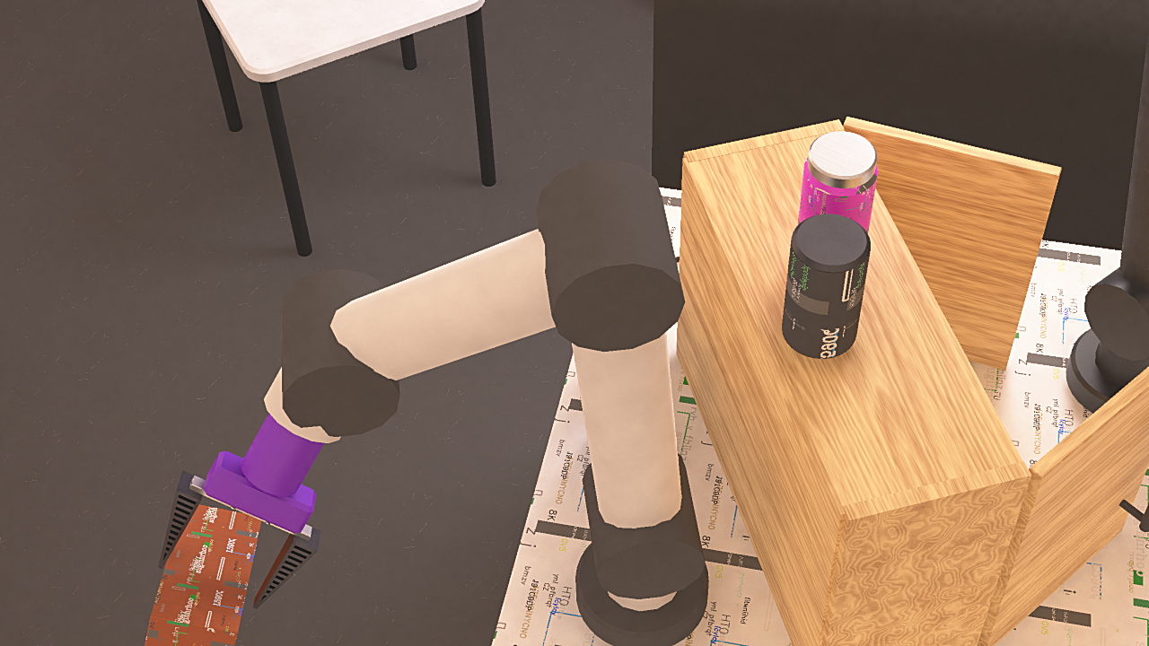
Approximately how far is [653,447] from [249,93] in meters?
2.208

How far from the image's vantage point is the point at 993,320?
178.7cm

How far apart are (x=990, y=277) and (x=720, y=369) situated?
1.006 feet

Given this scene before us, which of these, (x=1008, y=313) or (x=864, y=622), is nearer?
(x=864, y=622)

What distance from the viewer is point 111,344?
3012 mm

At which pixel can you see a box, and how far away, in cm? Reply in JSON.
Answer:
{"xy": [205, 580], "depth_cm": 152.5}

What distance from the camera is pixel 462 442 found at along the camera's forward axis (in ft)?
9.362

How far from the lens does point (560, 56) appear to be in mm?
3474

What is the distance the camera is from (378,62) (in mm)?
3478

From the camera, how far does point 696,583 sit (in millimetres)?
1640

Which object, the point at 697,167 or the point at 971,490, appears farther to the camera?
the point at 697,167

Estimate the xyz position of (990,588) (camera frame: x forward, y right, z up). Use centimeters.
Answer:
(152.4, 37.6, -24.0)

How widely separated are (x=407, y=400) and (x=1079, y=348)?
138.4cm

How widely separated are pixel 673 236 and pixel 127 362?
4.474 ft

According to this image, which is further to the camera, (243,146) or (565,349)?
(243,146)

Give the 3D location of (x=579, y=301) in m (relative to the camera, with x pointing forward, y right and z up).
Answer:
(1.235, 0.004, 0.015)

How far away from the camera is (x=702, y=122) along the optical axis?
2309 mm

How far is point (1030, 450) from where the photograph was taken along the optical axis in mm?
1773
